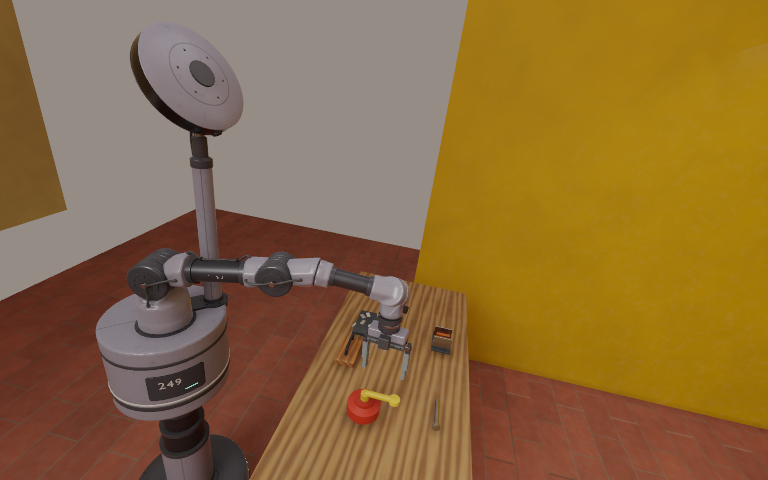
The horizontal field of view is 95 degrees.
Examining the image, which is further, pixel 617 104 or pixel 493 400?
pixel 493 400

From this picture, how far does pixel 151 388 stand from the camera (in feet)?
3.26

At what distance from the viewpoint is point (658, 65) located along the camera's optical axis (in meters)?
1.75

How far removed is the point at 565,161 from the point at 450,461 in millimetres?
1662

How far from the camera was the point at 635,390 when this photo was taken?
2491 millimetres

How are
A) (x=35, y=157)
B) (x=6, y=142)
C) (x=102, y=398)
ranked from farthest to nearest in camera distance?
(x=35, y=157) → (x=6, y=142) → (x=102, y=398)

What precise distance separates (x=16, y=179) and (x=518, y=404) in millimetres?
4919

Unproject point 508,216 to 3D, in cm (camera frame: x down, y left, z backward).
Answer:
(-14.4, -76.4, -218.0)

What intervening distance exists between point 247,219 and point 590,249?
371.9 centimetres

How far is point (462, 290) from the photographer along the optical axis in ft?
8.01

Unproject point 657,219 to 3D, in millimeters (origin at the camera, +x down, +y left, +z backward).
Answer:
(-117, -1557, -2023)

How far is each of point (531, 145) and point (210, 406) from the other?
2350 mm

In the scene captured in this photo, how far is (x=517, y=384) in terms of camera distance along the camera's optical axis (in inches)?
98.15

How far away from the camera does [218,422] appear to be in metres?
1.95

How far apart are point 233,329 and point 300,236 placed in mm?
1701

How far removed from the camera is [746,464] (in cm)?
214.5

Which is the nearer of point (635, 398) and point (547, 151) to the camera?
point (547, 151)

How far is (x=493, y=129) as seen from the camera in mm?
2002

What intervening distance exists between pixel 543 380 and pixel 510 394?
0.34 m

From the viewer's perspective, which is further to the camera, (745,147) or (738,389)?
(738,389)

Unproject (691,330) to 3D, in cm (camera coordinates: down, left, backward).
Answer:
(57.1, -194.0, -224.2)

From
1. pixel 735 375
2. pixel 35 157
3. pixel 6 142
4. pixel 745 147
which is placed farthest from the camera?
pixel 35 157

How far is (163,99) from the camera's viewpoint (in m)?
0.80
